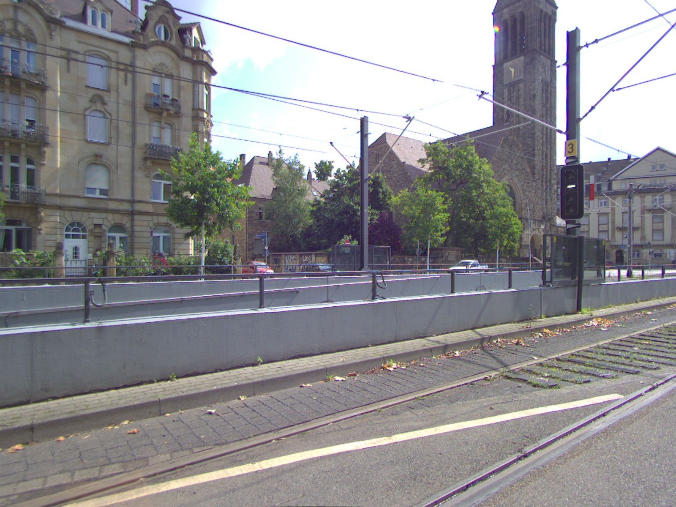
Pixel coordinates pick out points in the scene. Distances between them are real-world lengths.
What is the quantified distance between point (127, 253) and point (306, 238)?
3281 centimetres

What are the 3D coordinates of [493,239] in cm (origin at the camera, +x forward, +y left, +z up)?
(4235, -1549, 130)

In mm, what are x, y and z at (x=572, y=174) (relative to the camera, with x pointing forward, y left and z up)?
(10641, -5802, 1882)

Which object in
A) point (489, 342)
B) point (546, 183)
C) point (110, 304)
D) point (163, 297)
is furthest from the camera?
point (546, 183)

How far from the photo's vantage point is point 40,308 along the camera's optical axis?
10.1 m

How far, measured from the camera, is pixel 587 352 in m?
6.72

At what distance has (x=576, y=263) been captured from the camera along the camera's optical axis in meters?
10.7

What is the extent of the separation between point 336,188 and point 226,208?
26.3 m

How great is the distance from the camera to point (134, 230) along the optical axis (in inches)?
1134

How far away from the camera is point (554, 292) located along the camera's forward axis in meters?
10.2

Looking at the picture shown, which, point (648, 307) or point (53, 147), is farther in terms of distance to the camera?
point (53, 147)

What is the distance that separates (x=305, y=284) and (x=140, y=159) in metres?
20.4

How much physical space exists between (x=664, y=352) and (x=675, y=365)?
34.6 inches

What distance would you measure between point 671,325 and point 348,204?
35.3 meters

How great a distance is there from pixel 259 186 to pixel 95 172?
29.2 metres

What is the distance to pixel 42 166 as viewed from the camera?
25.4 meters

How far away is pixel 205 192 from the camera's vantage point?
67.6 ft

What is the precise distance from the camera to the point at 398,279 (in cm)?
1838

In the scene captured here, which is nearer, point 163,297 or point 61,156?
point 163,297

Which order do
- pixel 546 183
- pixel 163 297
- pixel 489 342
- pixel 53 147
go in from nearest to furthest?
pixel 489 342 < pixel 163 297 < pixel 53 147 < pixel 546 183

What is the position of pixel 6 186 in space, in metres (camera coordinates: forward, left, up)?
(24.39, 20.15, 3.90)

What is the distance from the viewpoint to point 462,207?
45.9 m

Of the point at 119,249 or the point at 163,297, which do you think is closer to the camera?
the point at 163,297
